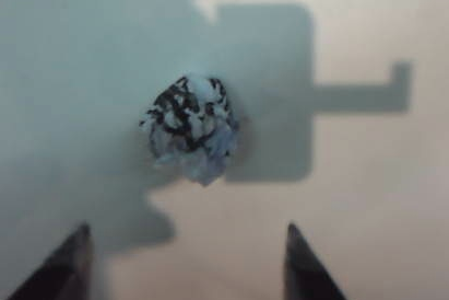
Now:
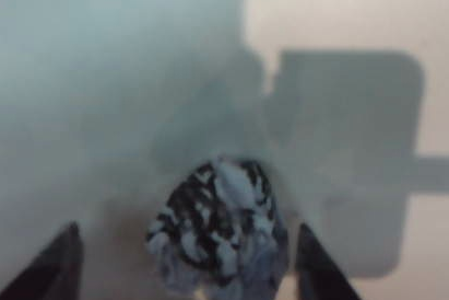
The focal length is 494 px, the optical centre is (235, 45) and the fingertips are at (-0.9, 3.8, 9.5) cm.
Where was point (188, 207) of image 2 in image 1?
[169, 98]
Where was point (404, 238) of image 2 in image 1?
[314, 148]
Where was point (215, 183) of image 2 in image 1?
[187, 85]
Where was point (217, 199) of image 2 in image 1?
[189, 92]
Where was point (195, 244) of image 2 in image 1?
[173, 117]
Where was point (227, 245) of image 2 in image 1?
[195, 116]
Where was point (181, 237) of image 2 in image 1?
[164, 116]
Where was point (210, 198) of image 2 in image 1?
[183, 92]
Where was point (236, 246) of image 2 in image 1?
[201, 118]
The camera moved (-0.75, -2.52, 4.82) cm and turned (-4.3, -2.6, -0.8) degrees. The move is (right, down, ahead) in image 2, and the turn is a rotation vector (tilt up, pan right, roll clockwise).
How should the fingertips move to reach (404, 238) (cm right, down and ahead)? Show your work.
Match in image 1: (314, 148)
Lens distortion: small
With the camera's turn undone = (314, 148) rotated by (4.3, 2.6, 0.8) degrees = (335, 112)
Parallax in y = 112 - 238 = -126 px
Pixels from centre = 112 - 45 = 67 px
Depth = (focal length × move down - pixels from centre × move ahead) / parallax = (494 × (-2.52) - 67 × 4.82) / (-126) = (-1244.88 - 322.94) / (-126) = -1567.82 / (-126) = 12.4 cm
Right of the camera = (x - centre x) × depth / focal length = (404 - 235) × 12.4 / 494 = 4.2 cm
Down from the camera = (y - centre y) × depth / focal length = (238 - 45) × 12.4 / 494 = 4.8 cm
From the fingertips = (right, down, depth) - fingertips = (4.2, 4.8, 12.4) - (-0.9, 3.8, 9.5) = (5.1, 1.0, 2.9) cm
If I closed now, would that point be between the fingertips? no
